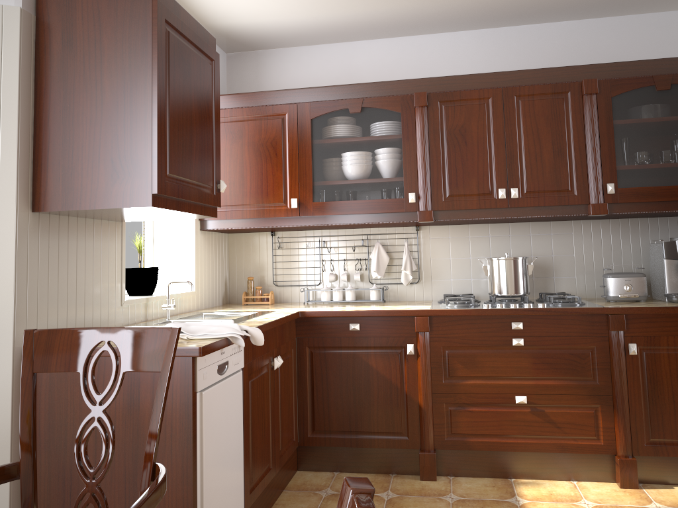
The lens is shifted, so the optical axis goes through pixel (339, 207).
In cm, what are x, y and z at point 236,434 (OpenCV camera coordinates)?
(-37, 82, 211)

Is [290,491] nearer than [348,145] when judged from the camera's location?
Yes

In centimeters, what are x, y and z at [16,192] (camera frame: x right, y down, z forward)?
(-105, -5, 190)

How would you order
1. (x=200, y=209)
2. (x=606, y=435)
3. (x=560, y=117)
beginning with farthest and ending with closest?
(x=560, y=117), (x=606, y=435), (x=200, y=209)

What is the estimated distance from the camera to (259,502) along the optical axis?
94.5 inches

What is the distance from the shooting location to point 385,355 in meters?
2.93

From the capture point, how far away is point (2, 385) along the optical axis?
184cm

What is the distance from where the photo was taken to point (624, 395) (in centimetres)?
269

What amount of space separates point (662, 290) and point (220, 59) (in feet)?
9.42

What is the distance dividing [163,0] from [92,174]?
2.16ft

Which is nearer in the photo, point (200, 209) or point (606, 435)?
point (200, 209)

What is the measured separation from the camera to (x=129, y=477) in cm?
181

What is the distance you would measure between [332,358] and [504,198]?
1.20 m

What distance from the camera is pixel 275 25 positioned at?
3.42m

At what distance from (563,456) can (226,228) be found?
206 cm

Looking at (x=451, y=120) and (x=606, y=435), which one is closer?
(x=606, y=435)

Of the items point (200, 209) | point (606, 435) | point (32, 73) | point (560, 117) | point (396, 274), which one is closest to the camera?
point (32, 73)

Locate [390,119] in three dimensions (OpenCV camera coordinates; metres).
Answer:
(0.28, -0.47, 3.15)

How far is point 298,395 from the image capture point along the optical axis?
9.82ft

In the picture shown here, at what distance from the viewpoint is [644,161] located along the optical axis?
9.52 feet

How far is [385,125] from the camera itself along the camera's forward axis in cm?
315

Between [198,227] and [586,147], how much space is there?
6.92 ft

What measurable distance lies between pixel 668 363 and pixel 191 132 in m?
2.35
